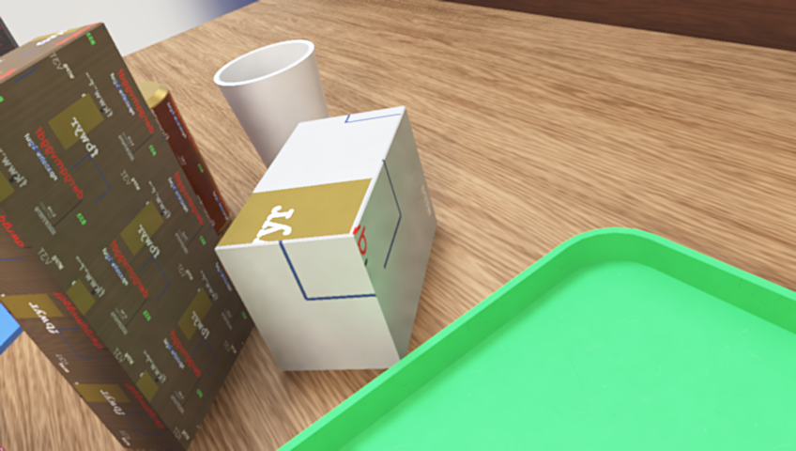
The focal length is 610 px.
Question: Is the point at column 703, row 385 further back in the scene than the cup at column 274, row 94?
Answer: No

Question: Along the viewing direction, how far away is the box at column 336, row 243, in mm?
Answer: 253 mm

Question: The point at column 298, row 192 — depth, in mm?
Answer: 291 mm

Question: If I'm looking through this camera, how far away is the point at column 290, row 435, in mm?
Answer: 280 mm

